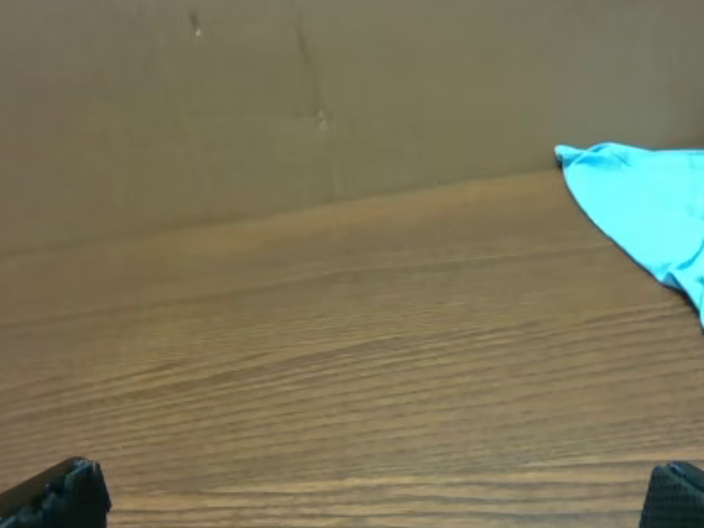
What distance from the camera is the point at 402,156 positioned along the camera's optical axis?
2.016ft

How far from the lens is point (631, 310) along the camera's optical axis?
0.38m

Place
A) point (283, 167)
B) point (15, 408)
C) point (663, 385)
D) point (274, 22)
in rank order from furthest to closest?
point (283, 167) → point (274, 22) → point (15, 408) → point (663, 385)

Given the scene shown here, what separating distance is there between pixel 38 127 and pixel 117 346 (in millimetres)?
300

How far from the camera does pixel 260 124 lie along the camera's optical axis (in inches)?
24.08

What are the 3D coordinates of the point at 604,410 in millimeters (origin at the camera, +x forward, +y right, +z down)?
(313, 140, 81)

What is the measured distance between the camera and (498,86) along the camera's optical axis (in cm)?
57.2

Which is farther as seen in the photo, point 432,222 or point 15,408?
point 432,222

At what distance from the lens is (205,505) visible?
1.046 feet

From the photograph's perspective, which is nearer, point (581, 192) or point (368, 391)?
point (368, 391)

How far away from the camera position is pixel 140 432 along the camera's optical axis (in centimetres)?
38.2

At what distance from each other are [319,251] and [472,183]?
0.18 m

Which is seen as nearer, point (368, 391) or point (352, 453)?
point (352, 453)

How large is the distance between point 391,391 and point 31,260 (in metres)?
0.52

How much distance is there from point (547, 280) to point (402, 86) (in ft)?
0.85

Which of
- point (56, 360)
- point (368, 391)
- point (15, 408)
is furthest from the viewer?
point (56, 360)

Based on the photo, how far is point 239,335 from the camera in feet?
1.50

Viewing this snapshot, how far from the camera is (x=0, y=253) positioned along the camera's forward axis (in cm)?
71.9

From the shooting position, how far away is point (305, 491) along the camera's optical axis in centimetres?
31.2

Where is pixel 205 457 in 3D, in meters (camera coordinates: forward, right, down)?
(0.350, -0.088, 0.117)

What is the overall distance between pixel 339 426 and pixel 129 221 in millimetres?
441

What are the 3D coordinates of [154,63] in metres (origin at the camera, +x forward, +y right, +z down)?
(0.592, -0.196, -0.200)

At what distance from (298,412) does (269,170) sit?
13.25 inches
